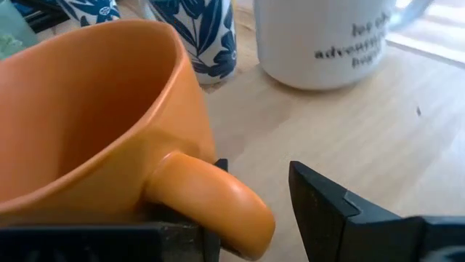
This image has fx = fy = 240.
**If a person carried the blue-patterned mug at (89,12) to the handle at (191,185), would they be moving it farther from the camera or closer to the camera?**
closer

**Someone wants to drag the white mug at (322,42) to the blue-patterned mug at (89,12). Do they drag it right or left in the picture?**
left

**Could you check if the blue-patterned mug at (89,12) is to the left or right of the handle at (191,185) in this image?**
left

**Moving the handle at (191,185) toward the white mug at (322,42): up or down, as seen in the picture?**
up

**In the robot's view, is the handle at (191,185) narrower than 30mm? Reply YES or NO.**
YES

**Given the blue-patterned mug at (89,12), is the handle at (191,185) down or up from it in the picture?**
down

